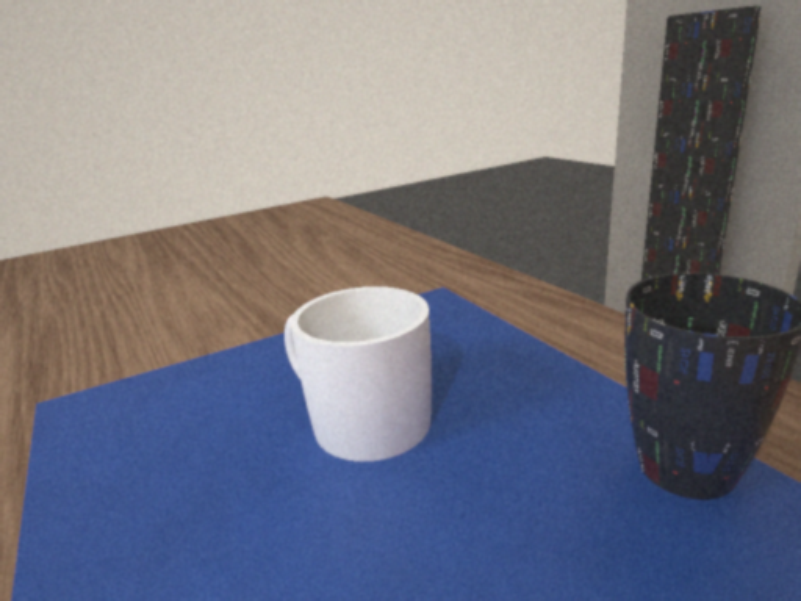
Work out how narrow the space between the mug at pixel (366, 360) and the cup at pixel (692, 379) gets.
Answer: 13 cm
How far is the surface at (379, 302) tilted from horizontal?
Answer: 90°
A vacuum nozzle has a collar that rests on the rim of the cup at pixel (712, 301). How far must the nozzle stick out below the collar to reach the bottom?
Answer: 11 cm
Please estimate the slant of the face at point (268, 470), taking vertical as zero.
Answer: 90°
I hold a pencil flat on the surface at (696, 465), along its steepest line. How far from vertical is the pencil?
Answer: 12°
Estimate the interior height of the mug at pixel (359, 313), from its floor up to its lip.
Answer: 9 cm
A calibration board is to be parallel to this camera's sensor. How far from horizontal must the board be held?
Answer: 67°
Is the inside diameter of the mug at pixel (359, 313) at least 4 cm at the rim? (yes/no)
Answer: Yes
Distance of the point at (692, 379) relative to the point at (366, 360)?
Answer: 19 cm
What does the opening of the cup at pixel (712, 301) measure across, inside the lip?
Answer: 9 cm
